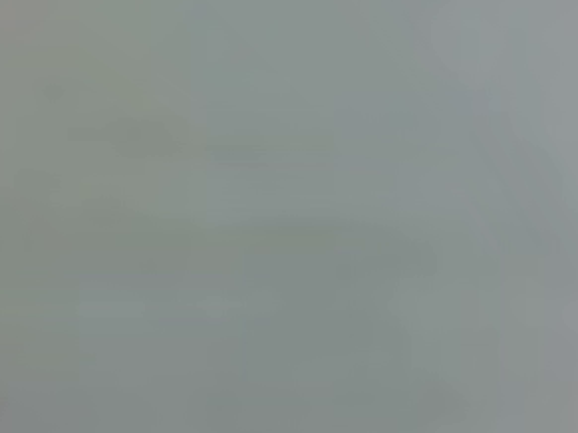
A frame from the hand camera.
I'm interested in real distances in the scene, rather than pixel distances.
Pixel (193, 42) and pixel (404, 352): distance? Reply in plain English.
The 3D distance between pixel (193, 42) and pixel (404, 352) comes to 195 mm.
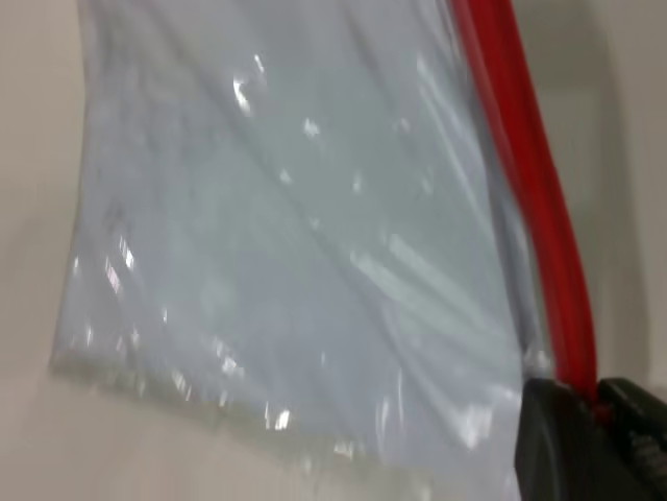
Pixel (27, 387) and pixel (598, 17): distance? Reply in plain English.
The 3D distance between pixel (27, 387) and pixel (598, 17) comes to 251 mm.
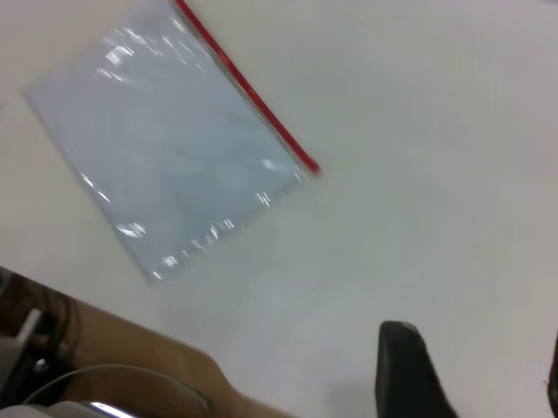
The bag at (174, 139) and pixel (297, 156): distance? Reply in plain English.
The 3D distance between the bag at (174, 139) and pixel (297, 156) comes to 151 mm.
